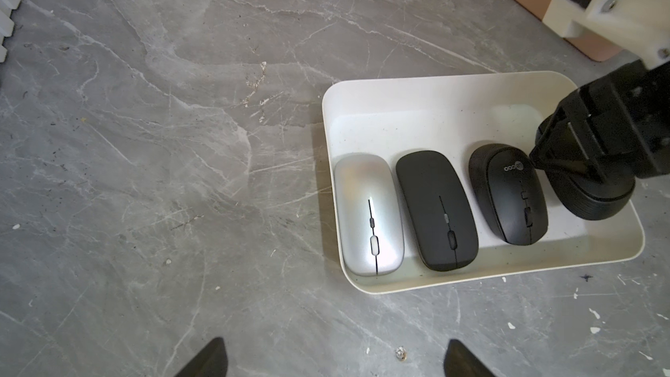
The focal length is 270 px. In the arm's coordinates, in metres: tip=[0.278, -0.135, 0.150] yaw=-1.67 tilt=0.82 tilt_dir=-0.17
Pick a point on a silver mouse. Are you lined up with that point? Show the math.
Silver mouse: at (365, 190)
Where the gripper would land if lowered straight down: (317, 327)
Offset right in the picture ≈ 0.041 m
Offset up in the picture ≈ 0.110 m
Picture right, in the arm's axes = (cos(yaw), sin(yaw)) = (cos(-1.67), sin(-1.67)) = (-0.099, -0.995)
Picture up, in the arm's axes = (-sin(yaw), cos(yaw)) = (0.995, -0.099)
Move = offset right * picture right + offset up * picture up = 0.041 * (-0.099, -0.995) + 0.110 * (0.995, -0.099) = (0.105, -0.052) m
Target = tip + move = (0.278, -0.135) + (0.105, -0.052) = (0.383, -0.187) m
Length of the move = sqrt(0.105^2 + (-0.052)^2) = 0.117 m
Lined up (within 0.02 m)? 0.117 >= 0.02, so no
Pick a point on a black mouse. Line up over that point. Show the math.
Black mouse: at (431, 188)
Where the gripper would land if lowered straight down: (317, 327)
Offset right in the picture ≈ 0.104 m
Offset up in the picture ≈ 0.114 m
Picture right, in the arm's axes = (cos(yaw), sin(yaw)) = (cos(-1.67), sin(-1.67)) = (-0.099, -0.995)
Picture up, in the arm's axes = (-sin(yaw), cos(yaw)) = (0.995, -0.099)
Move = offset right * picture right + offset up * picture up = 0.104 * (-0.099, -0.995) + 0.114 * (0.995, -0.099) = (0.103, -0.115) m
Target = tip + move = (0.278, -0.135) + (0.103, -0.115) = (0.381, -0.250) m
Length of the move = sqrt(0.103^2 + (-0.115)^2) = 0.154 m
Already lined up (within 0.02 m)? 0.154 >= 0.02, so no
